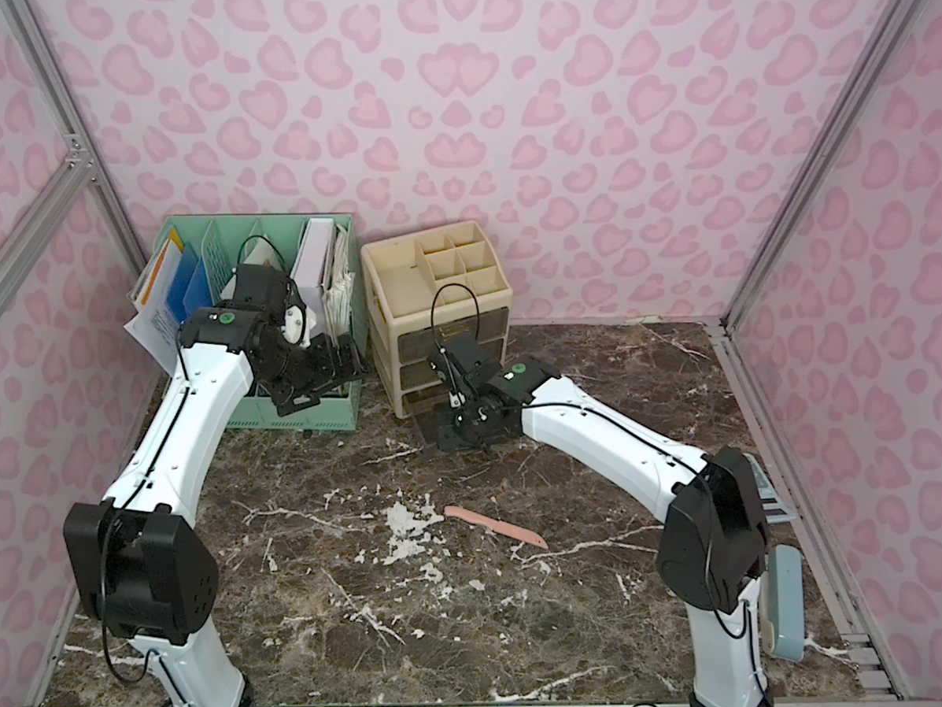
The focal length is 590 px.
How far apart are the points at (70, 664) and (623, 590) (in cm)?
79.9
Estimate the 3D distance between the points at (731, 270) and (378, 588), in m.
0.914
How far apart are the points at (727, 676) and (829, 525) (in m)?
0.545
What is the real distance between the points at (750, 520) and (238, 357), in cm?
49.8
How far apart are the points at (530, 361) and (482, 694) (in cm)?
46.6
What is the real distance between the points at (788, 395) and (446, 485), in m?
0.675
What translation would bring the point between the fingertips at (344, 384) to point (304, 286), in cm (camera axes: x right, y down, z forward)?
-7.6, -15.5, 10.0
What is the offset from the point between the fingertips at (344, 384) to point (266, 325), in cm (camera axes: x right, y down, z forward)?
-5.2, -6.6, -22.9
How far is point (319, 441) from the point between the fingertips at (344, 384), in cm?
24.6
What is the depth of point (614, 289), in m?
1.219
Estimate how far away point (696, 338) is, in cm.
121.6
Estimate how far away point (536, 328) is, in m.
1.242
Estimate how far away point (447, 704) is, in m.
0.792
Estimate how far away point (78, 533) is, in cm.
45.8
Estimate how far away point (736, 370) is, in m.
1.187
